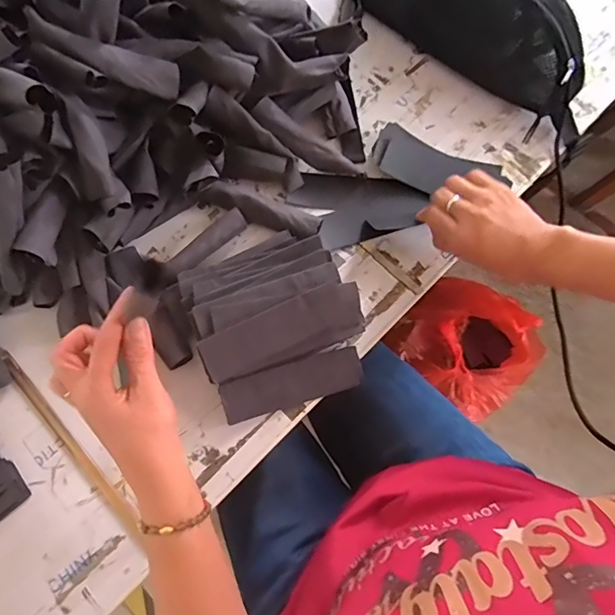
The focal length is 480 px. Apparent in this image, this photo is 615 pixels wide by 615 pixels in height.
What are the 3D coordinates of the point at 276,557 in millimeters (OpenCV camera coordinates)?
(-35, 263, 499)

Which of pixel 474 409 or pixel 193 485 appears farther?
pixel 474 409

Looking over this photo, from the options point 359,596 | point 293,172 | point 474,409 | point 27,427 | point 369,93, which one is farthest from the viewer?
point 474,409

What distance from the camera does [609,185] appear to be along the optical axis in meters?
1.46

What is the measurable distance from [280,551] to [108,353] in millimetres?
297

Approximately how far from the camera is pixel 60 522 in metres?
0.46

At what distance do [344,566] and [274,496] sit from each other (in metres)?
0.16

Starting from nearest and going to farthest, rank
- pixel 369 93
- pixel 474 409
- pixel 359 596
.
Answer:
pixel 359 596
pixel 369 93
pixel 474 409

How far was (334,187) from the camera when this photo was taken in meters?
0.58

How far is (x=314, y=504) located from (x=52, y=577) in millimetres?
282

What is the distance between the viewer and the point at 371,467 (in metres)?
0.60

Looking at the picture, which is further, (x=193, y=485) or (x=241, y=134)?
(x=241, y=134)

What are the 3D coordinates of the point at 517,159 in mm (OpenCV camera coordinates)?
(248, -178, 602)

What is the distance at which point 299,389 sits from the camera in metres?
0.51

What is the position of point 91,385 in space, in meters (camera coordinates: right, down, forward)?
(-0.160, 0.058, 0.336)

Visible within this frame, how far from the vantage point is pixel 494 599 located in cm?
27.3

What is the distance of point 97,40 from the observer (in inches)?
17.04

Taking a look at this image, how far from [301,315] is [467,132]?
1.077 feet

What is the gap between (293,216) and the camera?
53.2 centimetres

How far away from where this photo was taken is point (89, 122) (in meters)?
0.44

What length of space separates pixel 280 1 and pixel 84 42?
0.669ft

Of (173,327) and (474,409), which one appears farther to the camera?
(474,409)

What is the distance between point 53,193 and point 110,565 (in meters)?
0.38
